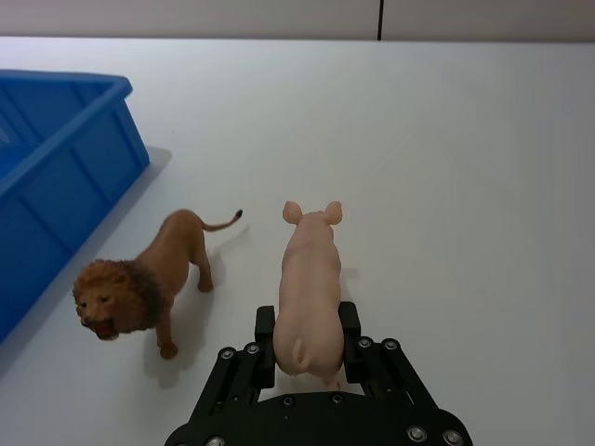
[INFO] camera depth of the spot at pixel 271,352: 147 mm
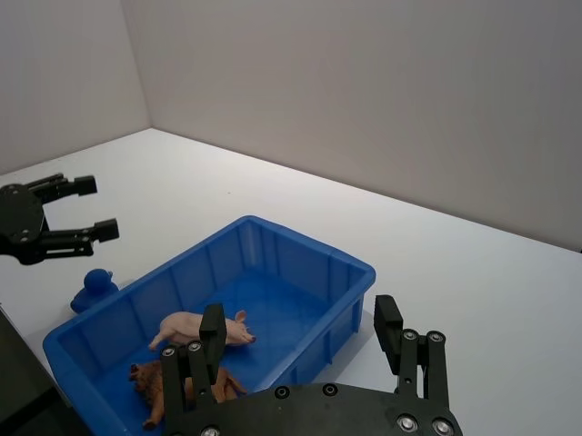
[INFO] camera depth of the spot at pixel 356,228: 520 mm
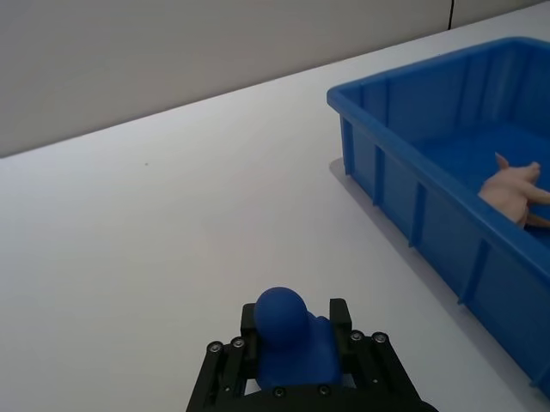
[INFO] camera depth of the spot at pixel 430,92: 270 mm
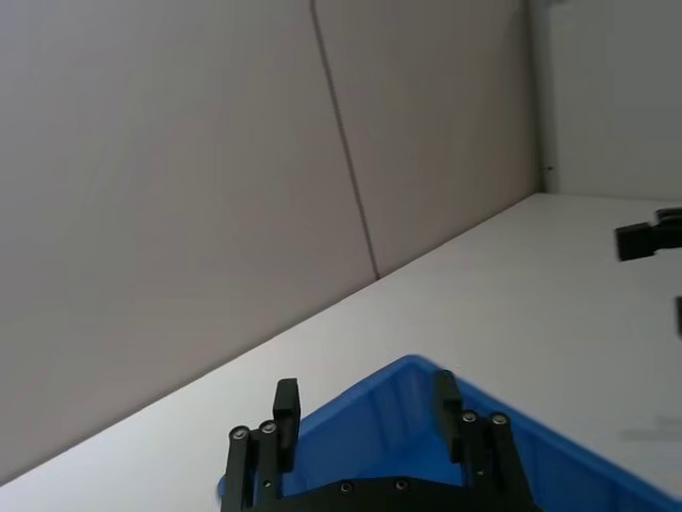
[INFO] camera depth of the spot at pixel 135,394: 474 mm
